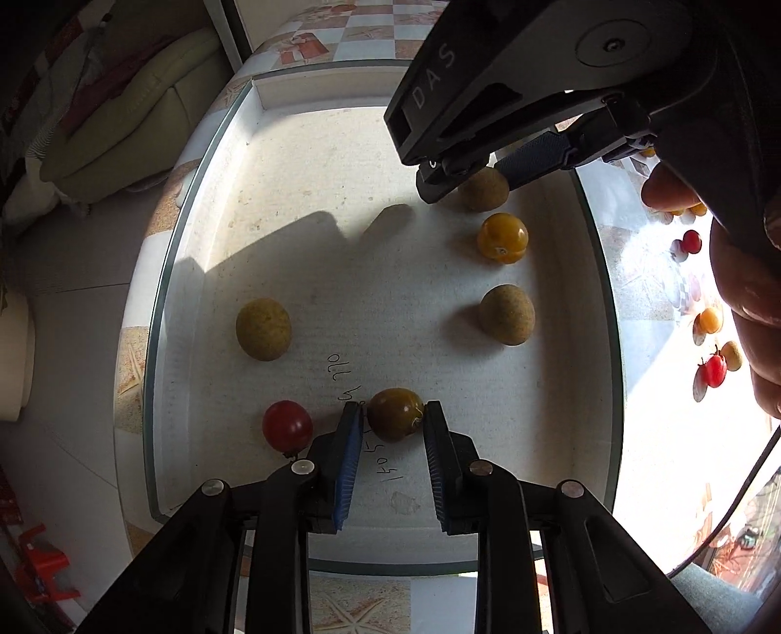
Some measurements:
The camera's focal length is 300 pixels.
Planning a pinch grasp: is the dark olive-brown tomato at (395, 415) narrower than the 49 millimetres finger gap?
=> yes
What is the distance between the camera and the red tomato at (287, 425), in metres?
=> 0.112 metres
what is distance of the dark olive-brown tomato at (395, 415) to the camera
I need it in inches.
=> 4.5 inches
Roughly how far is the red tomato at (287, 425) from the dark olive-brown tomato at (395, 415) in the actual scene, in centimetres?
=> 4.4 centimetres
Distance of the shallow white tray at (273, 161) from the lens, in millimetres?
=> 165 millimetres
